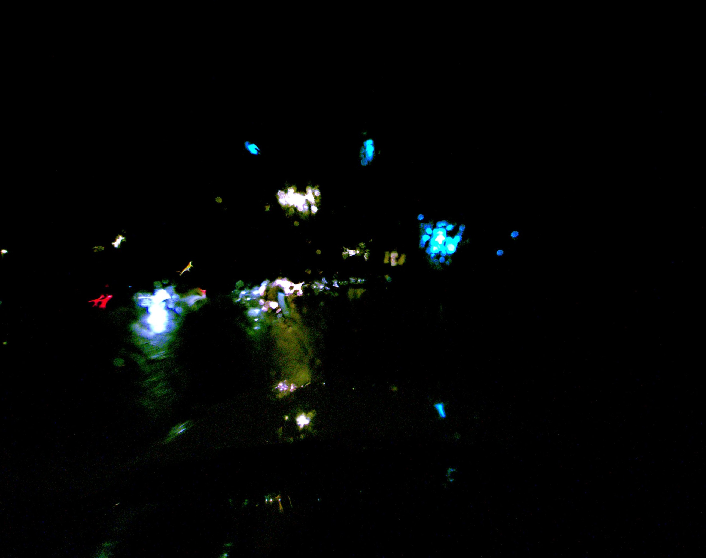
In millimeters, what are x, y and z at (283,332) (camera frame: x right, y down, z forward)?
(-2307, 1688, 8222)

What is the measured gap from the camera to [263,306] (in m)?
17.4

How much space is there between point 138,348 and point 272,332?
10.6 feet

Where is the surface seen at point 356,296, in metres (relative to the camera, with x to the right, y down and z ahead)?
(-0.40, 4.96, 68.95)

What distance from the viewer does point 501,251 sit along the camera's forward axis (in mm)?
5658

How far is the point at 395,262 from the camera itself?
74.9 ft

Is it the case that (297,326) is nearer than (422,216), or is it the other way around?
(422,216)

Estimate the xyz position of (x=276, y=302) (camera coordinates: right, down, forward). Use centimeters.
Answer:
(-577, 177, 1883)

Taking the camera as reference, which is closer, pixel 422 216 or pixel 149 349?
pixel 149 349

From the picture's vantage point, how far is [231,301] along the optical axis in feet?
56.3

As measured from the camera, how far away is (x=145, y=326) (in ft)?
32.5

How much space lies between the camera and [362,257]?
68.9m

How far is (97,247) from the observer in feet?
80.8

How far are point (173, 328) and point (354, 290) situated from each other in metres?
60.3

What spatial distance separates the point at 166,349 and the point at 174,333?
1.94 metres

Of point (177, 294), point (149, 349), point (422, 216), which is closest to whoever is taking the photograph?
point (149, 349)

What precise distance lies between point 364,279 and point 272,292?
4228 centimetres

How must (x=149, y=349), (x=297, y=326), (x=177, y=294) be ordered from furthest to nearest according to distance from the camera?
(x=177, y=294) > (x=297, y=326) > (x=149, y=349)

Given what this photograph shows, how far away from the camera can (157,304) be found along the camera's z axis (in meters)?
18.0

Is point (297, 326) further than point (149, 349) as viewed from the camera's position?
Yes

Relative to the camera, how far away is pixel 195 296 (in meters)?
20.9

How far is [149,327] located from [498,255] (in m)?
11.6

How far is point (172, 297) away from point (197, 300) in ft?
8.86
